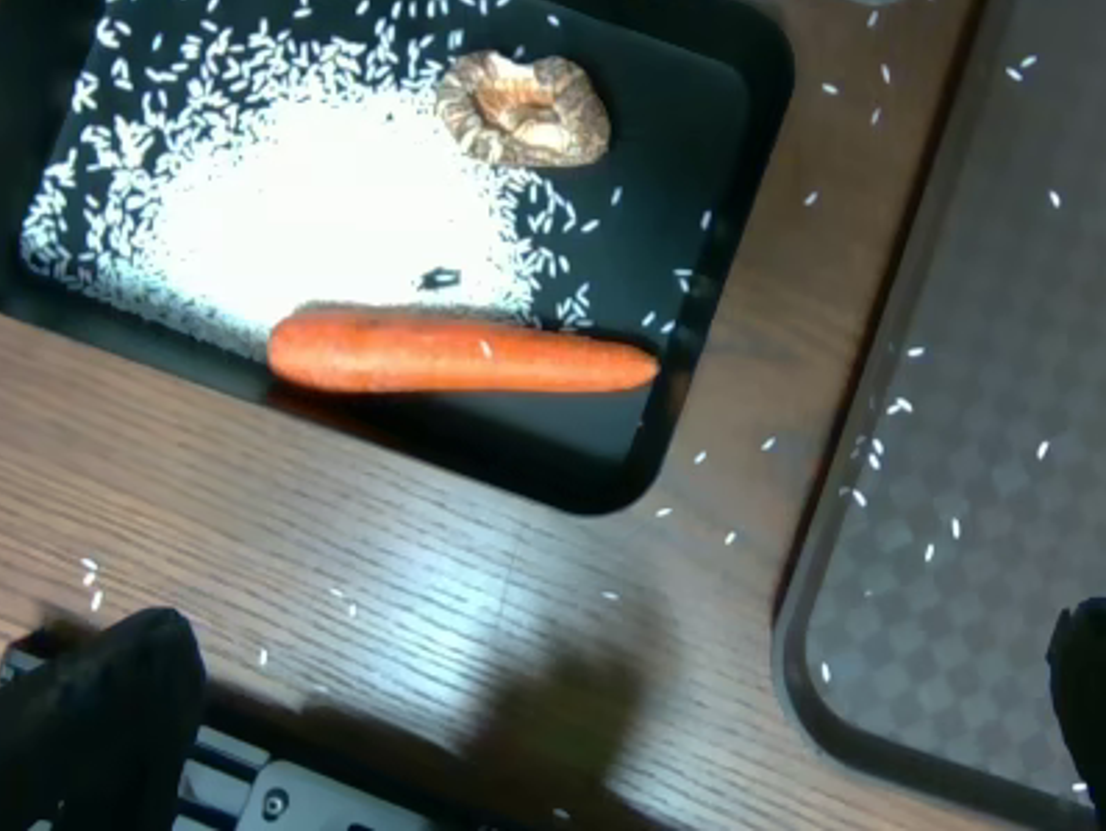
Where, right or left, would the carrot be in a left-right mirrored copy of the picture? Right
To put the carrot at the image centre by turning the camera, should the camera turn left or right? Left
